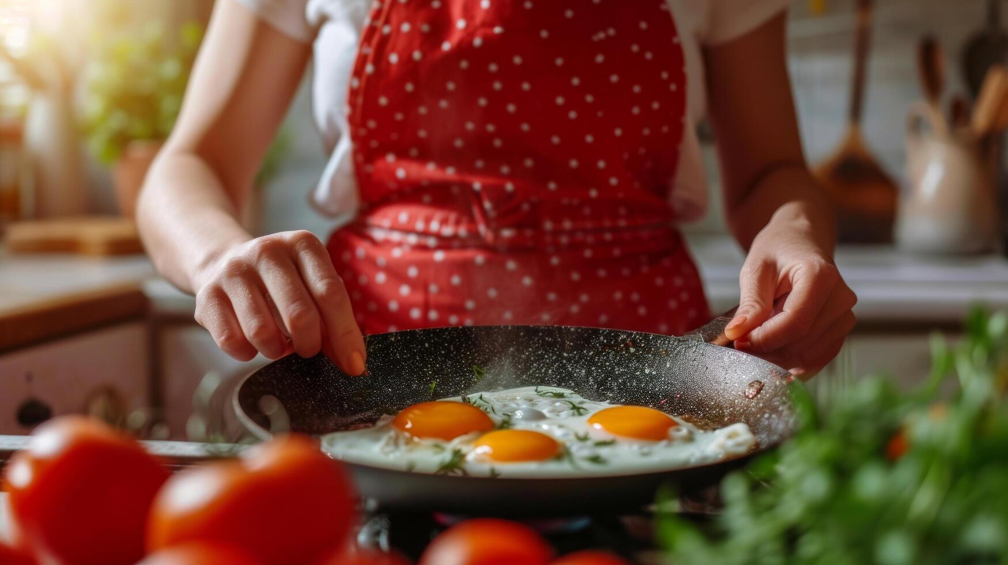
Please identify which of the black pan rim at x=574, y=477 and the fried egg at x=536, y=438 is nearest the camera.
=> The black pan rim
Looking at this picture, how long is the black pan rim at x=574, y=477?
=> About 25.9 centimeters
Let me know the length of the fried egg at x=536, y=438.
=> About 23.3 centimeters
